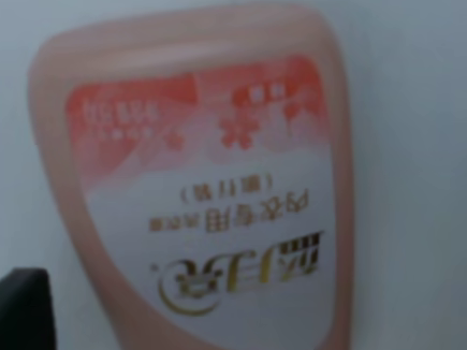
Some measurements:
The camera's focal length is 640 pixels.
what in-plane offset gets the end effector aligned with the bottle in the wrist cam view
Answer:
0.013 metres to the left / 0.032 metres up
